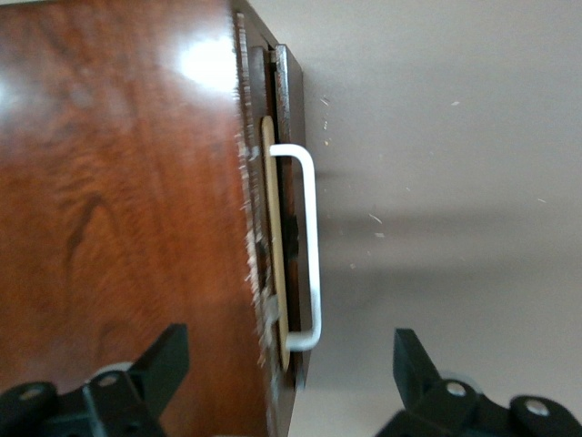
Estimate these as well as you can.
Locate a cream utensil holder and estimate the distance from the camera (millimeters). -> not visible
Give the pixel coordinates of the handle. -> (312, 245)
